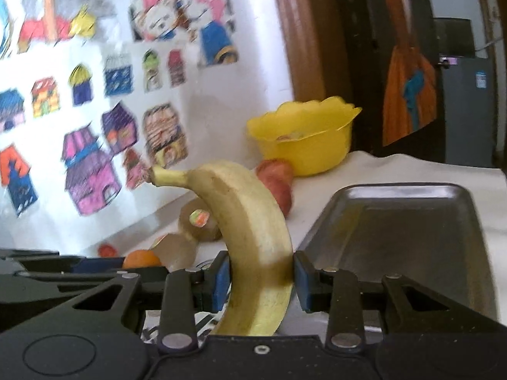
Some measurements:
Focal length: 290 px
Q: To push the small orange located at <137, 259> off the farther of the photo's left and right edges, which side of it do I poke, right or left?
A: left
Q: Does dragging the small orange located at <137, 259> rightward take it away from the middle of the image?
A: no
Q: Suppose scene points in front of the lens get negative z values. Which object's z is the minimum of the two, the small orange located at <137, 259> or the yellow banana?
A: the small orange
